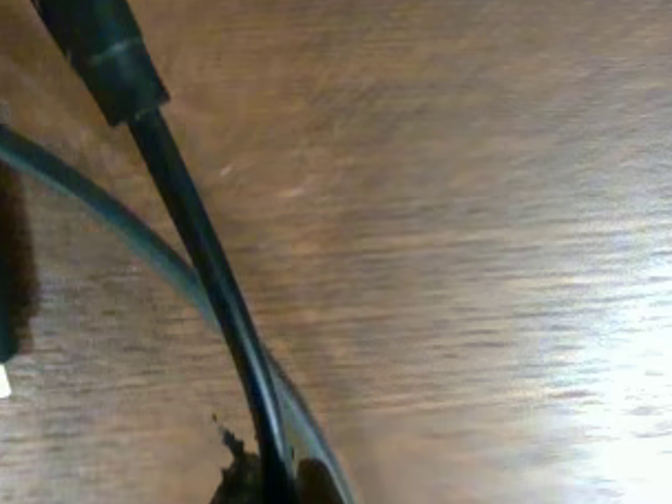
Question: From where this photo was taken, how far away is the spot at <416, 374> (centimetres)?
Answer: Looks like 11.9cm.

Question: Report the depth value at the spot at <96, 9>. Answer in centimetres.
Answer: Approximately 7.6cm.

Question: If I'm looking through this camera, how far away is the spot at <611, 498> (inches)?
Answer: Estimated at 5.4in.

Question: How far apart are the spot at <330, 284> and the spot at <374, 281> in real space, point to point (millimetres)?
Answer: About 7mm apart.

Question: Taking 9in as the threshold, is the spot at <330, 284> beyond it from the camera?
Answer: no

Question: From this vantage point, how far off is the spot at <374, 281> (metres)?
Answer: About 0.111m.

